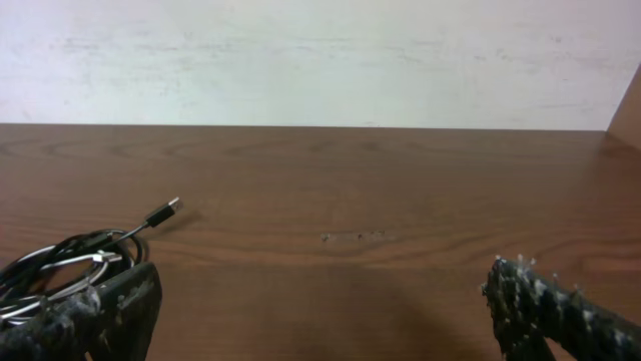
**Question:** How far is point (x=197, y=97) to point (x=116, y=244) (millimetres)? Answer in JSON.
**Answer:** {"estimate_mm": 335}

**Question:** How far is point (x=433, y=132) to point (x=526, y=298) (millimetres)? Answer in JSON.
**Answer:** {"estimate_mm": 544}

**Question:** How far is point (x=344, y=287) to point (x=25, y=198) (millimetres)? Answer in JSON.
**Answer:** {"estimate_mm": 428}

